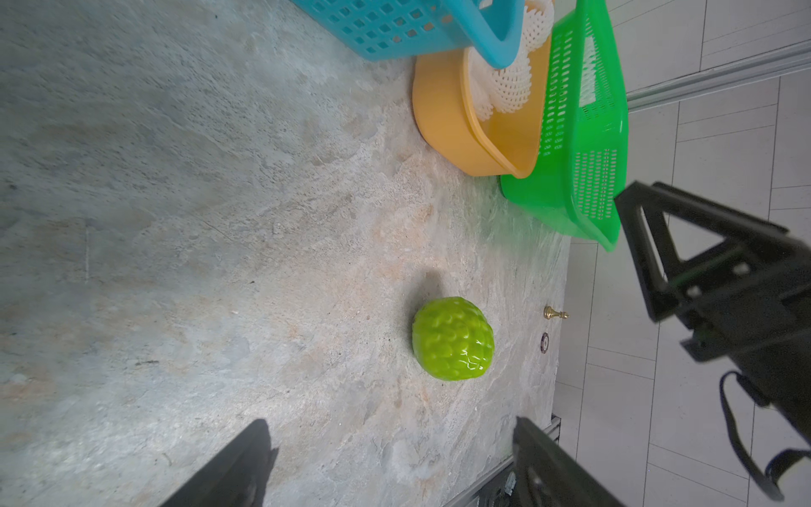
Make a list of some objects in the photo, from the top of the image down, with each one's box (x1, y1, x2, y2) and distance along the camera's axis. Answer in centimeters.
green plastic basket: [501, 0, 628, 251], 30.5 cm
blue plastic basket: [292, 0, 524, 68], 17.7 cm
white mesh cloth: [468, 0, 554, 121], 29.3 cm
orange plastic container: [412, 37, 551, 178], 23.4 cm
green bumpy fruit: [412, 297, 494, 381], 23.6 cm

